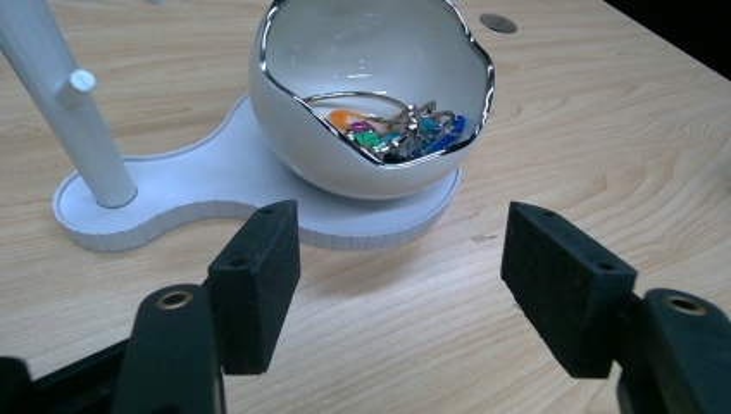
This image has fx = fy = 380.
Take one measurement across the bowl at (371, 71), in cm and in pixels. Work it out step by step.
Actual span ~ 12.7 cm
Opposite edges: (252, 100), (490, 100)
Apparent span = 490 - 252 = 238 px
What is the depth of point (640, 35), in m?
0.516
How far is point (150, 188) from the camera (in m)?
0.214
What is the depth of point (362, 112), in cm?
26.5
